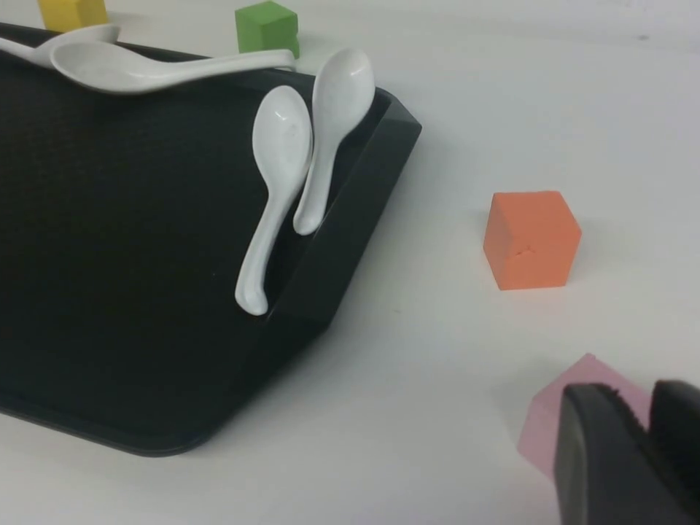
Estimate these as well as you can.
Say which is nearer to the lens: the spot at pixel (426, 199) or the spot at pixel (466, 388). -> the spot at pixel (466, 388)
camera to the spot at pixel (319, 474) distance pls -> 258 millimetres
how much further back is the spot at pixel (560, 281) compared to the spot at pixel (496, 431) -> 60 millimetres
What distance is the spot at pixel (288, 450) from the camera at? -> 265 millimetres
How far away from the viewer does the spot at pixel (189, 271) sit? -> 337 millimetres
